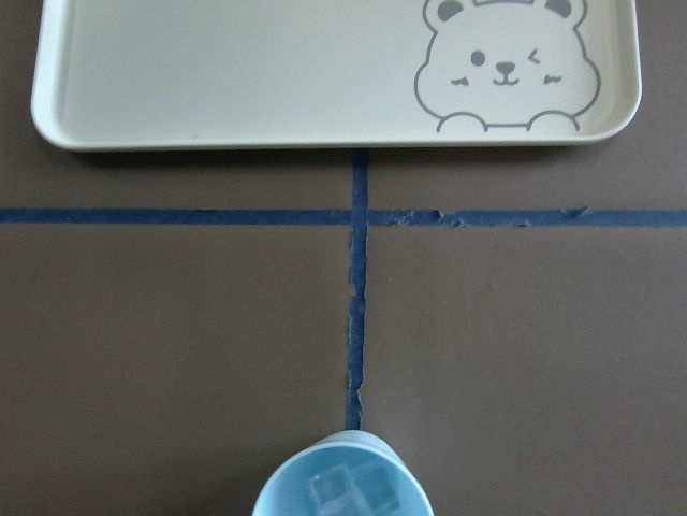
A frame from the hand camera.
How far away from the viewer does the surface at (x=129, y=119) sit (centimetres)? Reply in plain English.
Measured from the camera, the surface at (x=129, y=119) is 32.6 centimeters away.
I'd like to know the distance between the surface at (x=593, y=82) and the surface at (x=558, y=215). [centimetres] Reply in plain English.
A straight line from the surface at (x=593, y=82) to the surface at (x=558, y=215) would be 8.7 centimeters long.
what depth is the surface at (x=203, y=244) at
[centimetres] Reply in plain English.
Along the camera's viewing axis, the surface at (x=203, y=244) is 31.1 centimeters out.
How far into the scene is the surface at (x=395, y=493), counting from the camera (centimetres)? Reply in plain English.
Measured from the camera, the surface at (x=395, y=493) is 26.6 centimeters away.
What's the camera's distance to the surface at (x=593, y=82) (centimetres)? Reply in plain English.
In this image, the depth of the surface at (x=593, y=82) is roughly 30.6 centimeters.
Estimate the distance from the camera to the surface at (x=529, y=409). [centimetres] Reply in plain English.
The surface at (x=529, y=409) is at a depth of 28.2 centimeters.
